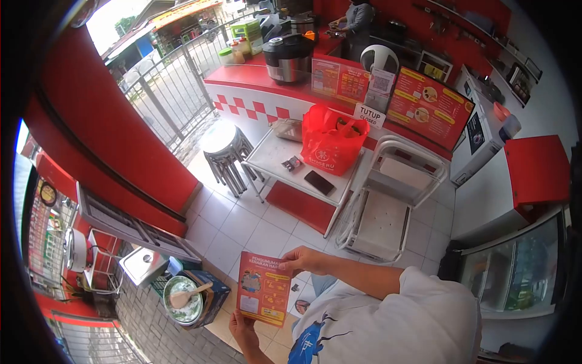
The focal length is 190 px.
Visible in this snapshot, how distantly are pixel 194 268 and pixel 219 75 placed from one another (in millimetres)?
2013

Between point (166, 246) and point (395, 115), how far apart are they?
5.630ft

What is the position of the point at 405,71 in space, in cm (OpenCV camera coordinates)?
(47.3, -53.4, 61.9)

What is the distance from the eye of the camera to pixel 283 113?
3.883 feet

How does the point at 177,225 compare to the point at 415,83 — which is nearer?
the point at 415,83

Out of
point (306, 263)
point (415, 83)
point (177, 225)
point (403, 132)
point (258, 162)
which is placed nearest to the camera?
point (306, 263)

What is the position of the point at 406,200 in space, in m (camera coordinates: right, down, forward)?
(0.695, 0.070, 1.078)

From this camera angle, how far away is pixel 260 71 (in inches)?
63.57

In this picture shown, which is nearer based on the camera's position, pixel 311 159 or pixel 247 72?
pixel 311 159

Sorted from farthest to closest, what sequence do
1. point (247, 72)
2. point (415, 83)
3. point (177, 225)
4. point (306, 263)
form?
point (247, 72), point (177, 225), point (415, 83), point (306, 263)

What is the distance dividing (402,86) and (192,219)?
2024 millimetres

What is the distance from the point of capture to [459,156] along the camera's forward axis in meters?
1.408

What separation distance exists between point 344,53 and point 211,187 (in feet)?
7.440

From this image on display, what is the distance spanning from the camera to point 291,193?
5.490 ft

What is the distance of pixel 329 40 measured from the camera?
5.658 ft

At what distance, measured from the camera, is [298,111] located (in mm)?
1117

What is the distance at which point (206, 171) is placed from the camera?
6.441ft

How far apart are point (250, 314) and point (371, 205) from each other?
886 mm

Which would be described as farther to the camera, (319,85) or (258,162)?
(258,162)

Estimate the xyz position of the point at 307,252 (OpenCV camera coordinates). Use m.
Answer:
(0.017, 0.156, 0.444)

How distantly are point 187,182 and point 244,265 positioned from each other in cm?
146.0

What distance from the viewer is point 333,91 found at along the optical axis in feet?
2.986

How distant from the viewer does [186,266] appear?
116.8 centimetres
